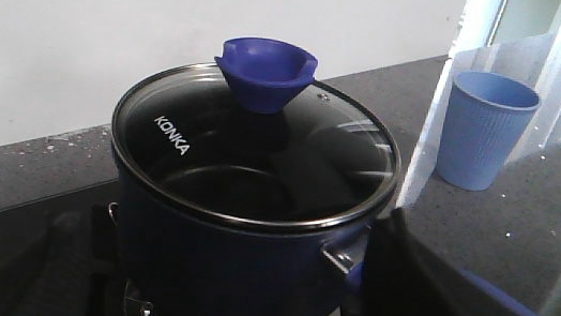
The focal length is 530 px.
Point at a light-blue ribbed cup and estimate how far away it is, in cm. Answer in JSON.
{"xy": [491, 107], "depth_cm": 48.9}
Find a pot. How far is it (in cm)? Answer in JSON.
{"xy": [246, 207], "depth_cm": 24.7}
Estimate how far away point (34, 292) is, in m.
0.080
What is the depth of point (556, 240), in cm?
49.2
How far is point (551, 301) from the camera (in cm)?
42.6
